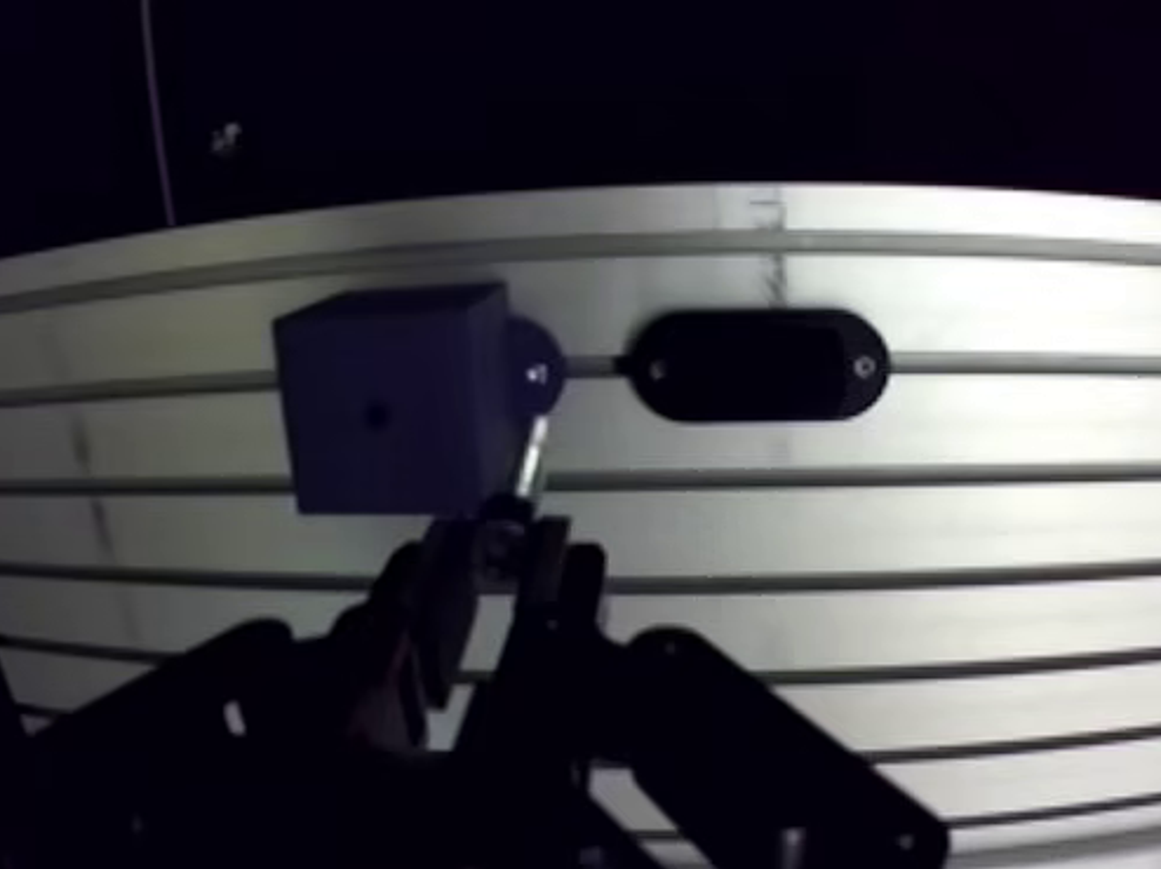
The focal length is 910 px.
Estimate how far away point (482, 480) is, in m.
0.313
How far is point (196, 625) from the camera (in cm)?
42.0
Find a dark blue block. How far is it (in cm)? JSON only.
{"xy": [403, 423], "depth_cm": 30.7}
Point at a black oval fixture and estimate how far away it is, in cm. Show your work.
Pixel: (727, 367)
Edge pixels: (621, 366), (887, 366)
Size in pixels = 887 - 621 = 266 px
Real size ≈ 10.8 cm
Depth = focal length * real size / size in pixels = 910 * 10.8 / 266 = 36.9 cm
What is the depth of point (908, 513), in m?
0.385
